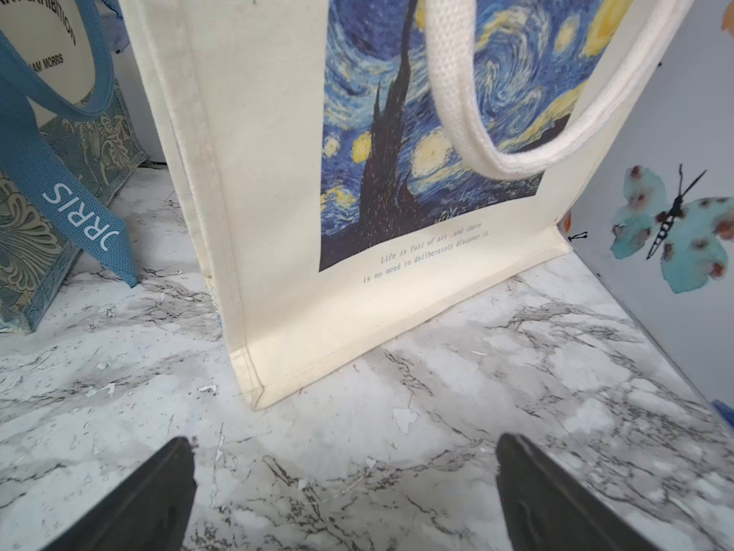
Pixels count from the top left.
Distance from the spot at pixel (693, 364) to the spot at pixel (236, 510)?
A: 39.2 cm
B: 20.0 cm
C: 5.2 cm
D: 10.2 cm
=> A
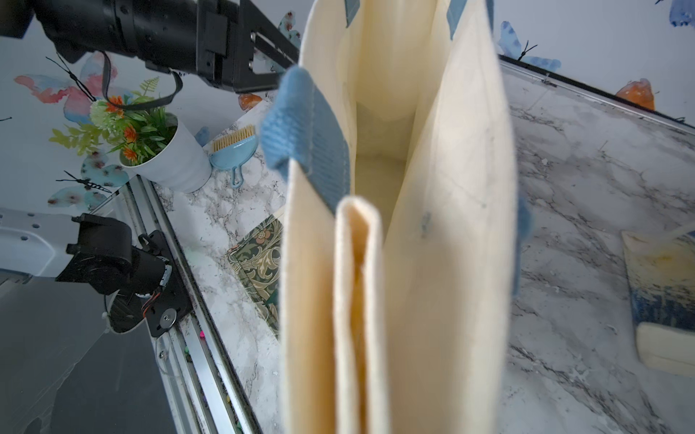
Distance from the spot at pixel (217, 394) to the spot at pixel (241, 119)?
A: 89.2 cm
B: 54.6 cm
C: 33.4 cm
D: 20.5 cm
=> B
